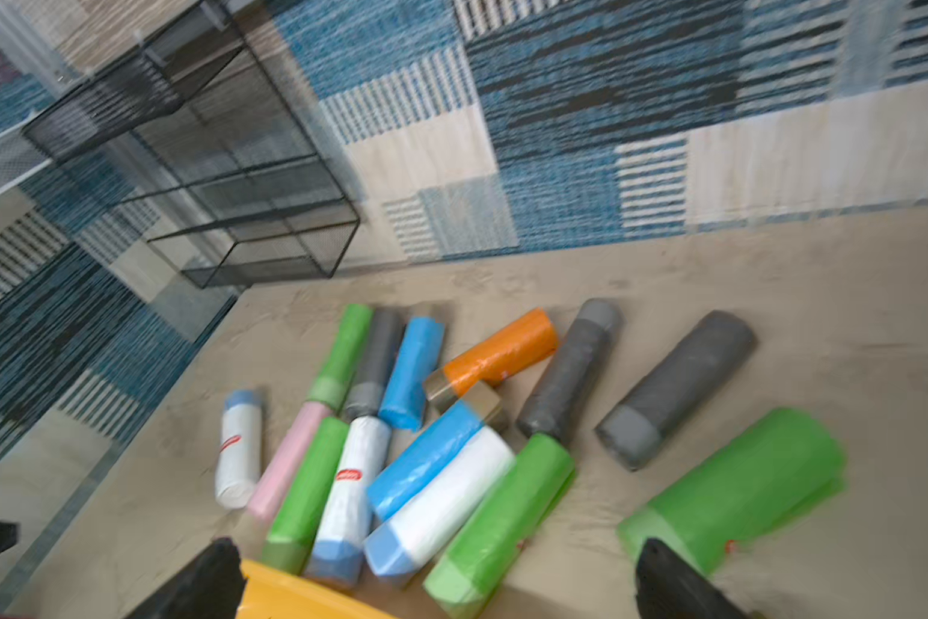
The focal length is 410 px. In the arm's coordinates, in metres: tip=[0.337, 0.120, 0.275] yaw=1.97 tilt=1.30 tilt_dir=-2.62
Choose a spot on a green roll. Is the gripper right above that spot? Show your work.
Green roll: pixel (742, 483)
Where the gripper would land: below the picture
Error right in the picture ≈ 0.128 m
Error up in the picture ≈ 0.102 m
Picture right, in the arm's axes = (cos(yaw), sin(yaw)) = (cos(1.97), sin(1.97)) = (-0.389, 0.921)
Picture up, in the arm's axes = (-sin(yaw), cos(yaw)) = (-0.921, -0.389)
Move = error right × picture right + error up × picture up = 0.128 × (-0.389, 0.921) + 0.102 × (-0.921, -0.389) = (-0.144, 0.078) m
New position = tip + move = (0.337, 0.120) + (-0.144, 0.078) = (0.193, 0.198) m
Distance to move = √((-0.144)² + 0.078²) = 0.164 m
Lined up (within 0.02 m)? 0.164 ≥ 0.02, so no
